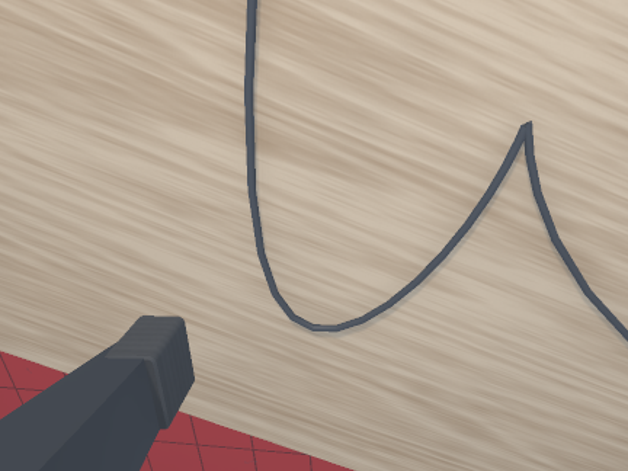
- Which is further into the scene, the spot at (509, 416) or the spot at (420, 236)?
= spot at (509, 416)
- how far behind the spot at (521, 284), depth-wise, is the spot at (71, 348) in centimetres? Just the number.
= 6.7
- Checking: how far is the spot at (108, 69) from my camera right now in centimetres? Just the number.
= 19.3
- what depth is the spot at (548, 124) at
I need it in centimetres. Just the number.
= 16.5
- what depth is the spot at (159, 159) at
I need it in centimetres. Just the number.
= 20.4
